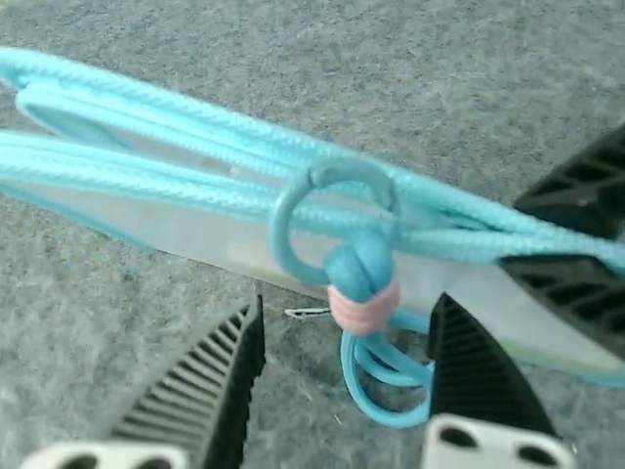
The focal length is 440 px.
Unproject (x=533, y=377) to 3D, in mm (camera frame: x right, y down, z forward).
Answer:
(90, 57, 180)

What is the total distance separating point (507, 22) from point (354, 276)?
0.25m

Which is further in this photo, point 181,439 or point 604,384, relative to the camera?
point 604,384

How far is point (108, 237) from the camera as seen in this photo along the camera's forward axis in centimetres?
22.8

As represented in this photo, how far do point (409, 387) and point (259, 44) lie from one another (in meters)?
0.23

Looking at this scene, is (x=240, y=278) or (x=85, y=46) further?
(x=85, y=46)

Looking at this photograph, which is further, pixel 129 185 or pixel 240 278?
pixel 240 278

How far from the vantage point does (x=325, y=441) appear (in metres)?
0.17

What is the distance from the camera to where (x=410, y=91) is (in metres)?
0.26

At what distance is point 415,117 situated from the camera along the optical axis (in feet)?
0.81

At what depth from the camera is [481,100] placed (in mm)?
250

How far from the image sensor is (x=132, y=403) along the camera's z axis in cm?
8.2

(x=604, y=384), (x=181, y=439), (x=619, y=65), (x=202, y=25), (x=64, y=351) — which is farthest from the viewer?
(x=202, y=25)

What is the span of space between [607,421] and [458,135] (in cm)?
14.9

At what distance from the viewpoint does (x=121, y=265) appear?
0.722ft

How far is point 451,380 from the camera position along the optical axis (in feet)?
0.29

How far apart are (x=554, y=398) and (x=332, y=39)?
23.5cm

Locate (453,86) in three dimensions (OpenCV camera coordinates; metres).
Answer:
(0.082, -0.087, 0.256)

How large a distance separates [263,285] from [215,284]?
0.02 metres

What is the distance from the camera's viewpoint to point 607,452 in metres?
0.17

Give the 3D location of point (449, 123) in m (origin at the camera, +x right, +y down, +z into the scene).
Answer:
(0.076, -0.062, 0.244)

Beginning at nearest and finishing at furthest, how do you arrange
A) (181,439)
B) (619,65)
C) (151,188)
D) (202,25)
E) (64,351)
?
(181,439), (151,188), (64,351), (619,65), (202,25)

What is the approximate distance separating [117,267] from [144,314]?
31 millimetres
